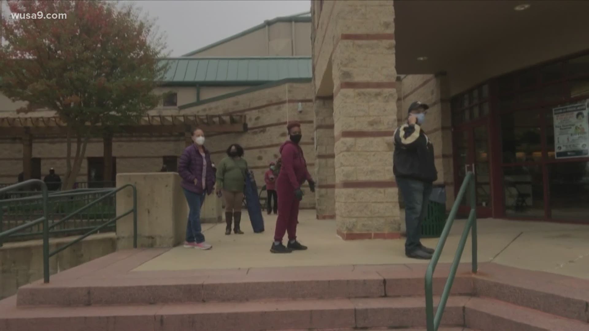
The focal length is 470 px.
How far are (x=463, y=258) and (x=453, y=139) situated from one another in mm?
6948

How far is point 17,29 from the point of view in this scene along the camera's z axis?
51.2 ft

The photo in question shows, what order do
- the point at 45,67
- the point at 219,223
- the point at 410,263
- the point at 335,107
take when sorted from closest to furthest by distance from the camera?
the point at 410,263, the point at 335,107, the point at 219,223, the point at 45,67

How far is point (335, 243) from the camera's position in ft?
24.1

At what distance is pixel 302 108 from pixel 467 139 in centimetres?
725

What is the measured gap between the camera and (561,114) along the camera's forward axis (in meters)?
8.57

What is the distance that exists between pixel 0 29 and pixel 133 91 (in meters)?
4.87

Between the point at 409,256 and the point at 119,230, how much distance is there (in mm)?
4331

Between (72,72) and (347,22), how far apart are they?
1091 cm

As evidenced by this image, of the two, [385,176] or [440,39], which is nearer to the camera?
[385,176]

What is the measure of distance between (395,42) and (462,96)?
2951mm

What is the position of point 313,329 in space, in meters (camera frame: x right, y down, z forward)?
(0.17, 1.52, 4.31)

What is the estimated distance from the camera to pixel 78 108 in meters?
15.6

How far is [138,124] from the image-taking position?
1822 cm

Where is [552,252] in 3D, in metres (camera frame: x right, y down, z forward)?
(3.24, 1.09, 5.87)

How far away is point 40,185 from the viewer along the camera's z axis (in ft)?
16.5

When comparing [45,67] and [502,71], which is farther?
[45,67]

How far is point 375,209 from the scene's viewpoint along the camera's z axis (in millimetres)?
7516

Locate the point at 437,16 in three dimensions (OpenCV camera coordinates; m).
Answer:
(2.68, -2.80, 8.72)

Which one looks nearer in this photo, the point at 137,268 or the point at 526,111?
the point at 137,268

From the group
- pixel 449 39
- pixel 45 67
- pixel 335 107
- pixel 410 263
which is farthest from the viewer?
pixel 45 67

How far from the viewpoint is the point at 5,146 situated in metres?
21.4

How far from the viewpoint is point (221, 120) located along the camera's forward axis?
60.9ft
